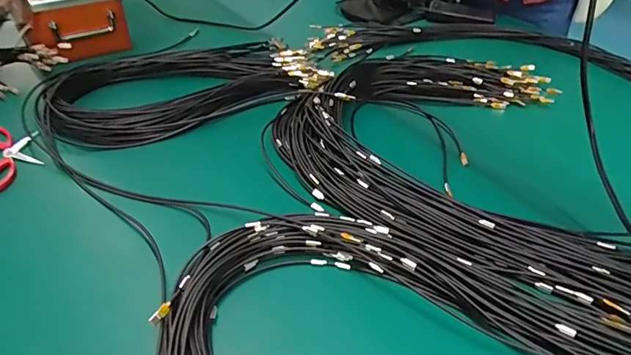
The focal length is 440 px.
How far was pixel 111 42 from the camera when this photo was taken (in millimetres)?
950

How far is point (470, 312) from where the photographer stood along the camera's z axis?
447 mm

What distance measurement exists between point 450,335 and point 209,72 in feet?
2.02

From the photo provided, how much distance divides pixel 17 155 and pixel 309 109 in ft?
1.38

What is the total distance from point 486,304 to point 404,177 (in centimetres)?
19.5

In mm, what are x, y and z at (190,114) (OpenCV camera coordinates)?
(-200, -100, 708)

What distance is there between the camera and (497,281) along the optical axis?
445 millimetres

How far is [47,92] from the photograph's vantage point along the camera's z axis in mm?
697

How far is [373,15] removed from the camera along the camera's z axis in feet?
3.51

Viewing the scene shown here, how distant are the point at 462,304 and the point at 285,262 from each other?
19.1 centimetres

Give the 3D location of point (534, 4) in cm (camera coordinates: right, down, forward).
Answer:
(55.6, -43.8, 112.6)

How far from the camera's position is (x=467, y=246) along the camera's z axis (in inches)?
19.87

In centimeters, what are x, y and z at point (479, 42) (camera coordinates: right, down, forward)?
(38.2, -31.5, 103.4)

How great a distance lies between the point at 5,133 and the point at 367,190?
1.733 ft

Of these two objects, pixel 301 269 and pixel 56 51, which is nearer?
pixel 301 269

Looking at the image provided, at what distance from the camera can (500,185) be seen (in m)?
0.66

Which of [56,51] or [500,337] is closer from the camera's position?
[500,337]

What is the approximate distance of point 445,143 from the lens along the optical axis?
2.228ft

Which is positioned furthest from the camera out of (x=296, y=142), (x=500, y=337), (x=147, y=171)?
(x=147, y=171)

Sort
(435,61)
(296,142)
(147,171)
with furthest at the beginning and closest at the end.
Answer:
1. (435,61)
2. (147,171)
3. (296,142)

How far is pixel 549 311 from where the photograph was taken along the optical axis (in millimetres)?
422

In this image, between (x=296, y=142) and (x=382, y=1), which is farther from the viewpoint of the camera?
(x=382, y=1)

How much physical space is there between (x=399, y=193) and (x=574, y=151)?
389 mm
